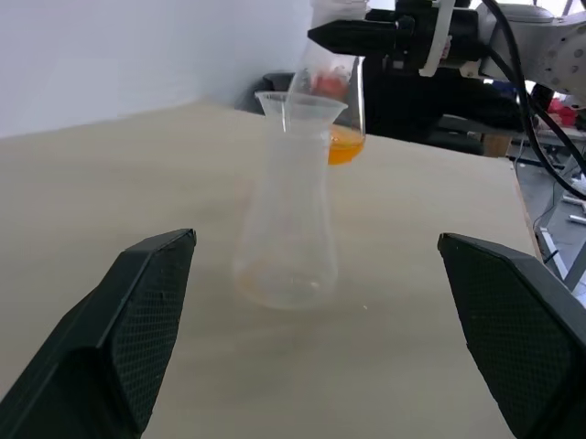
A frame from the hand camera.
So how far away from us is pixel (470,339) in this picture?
about 8.5cm
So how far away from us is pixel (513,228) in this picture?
about 46.5cm
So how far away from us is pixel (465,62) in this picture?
about 30.0cm
